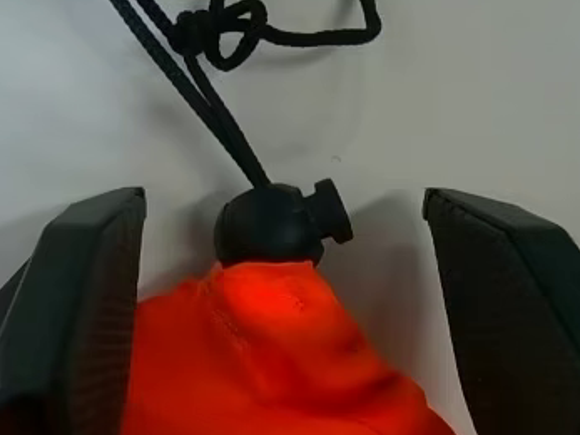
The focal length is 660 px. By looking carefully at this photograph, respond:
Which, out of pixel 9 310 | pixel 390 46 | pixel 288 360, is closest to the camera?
pixel 9 310

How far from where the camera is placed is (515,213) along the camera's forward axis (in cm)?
9.1

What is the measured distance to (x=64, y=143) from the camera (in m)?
0.109

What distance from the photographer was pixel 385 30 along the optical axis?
5.05 inches

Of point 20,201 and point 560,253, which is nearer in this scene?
point 560,253

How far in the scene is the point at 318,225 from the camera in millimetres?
103

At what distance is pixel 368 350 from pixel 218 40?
2.24 inches

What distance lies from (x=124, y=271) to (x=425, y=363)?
5.2 centimetres

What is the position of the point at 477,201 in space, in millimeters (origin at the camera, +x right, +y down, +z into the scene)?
(27, -3, 100)

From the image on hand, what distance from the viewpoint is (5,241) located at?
10.5 centimetres

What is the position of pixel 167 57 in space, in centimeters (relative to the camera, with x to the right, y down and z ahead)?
(-2.1, -2.7, 10.8)

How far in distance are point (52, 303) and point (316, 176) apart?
6.2 cm

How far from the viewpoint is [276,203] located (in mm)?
102

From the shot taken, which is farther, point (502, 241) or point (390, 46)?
point (390, 46)

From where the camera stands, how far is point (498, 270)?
8.4 centimetres

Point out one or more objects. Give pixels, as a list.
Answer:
- black cord lock (269, 225)

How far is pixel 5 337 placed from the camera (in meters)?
0.063

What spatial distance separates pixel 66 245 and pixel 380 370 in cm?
4.8
